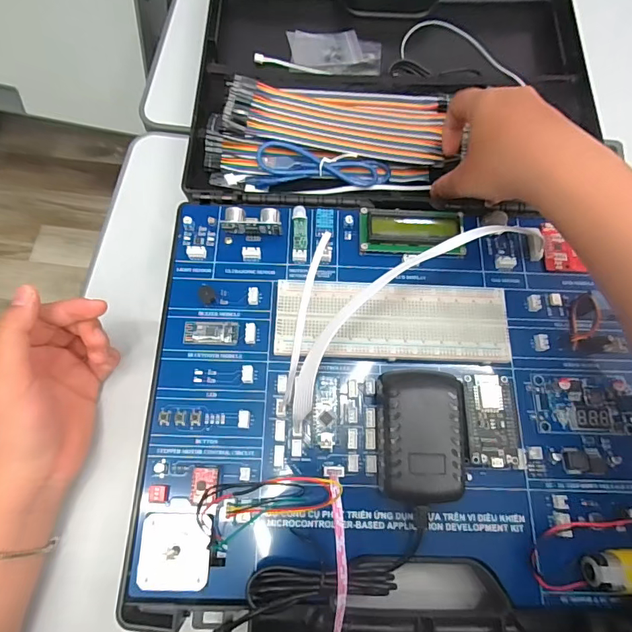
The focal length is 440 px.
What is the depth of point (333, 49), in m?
0.433
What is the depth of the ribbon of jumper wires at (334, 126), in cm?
38.9
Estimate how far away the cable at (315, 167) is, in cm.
38.2
